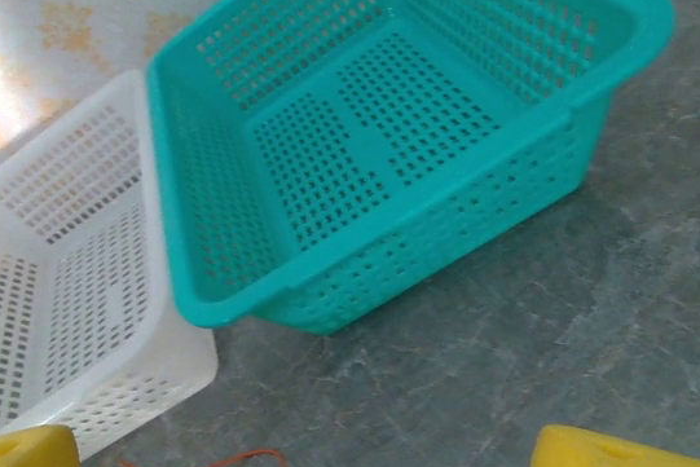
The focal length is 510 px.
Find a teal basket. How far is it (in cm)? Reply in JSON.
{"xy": [366, 114], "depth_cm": 43.2}
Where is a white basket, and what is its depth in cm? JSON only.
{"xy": [44, 321], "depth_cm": 50.5}
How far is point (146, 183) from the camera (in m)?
0.35
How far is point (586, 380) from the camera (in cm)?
24.4
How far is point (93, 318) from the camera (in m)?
0.47
